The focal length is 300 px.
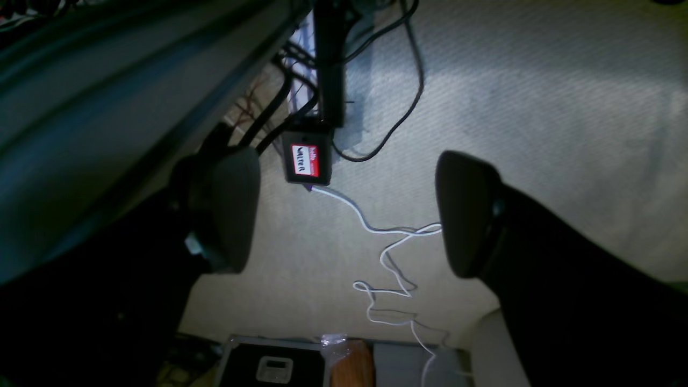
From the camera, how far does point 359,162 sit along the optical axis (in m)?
0.356

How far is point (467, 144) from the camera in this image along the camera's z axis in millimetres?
335

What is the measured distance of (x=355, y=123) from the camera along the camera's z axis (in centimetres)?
32.7
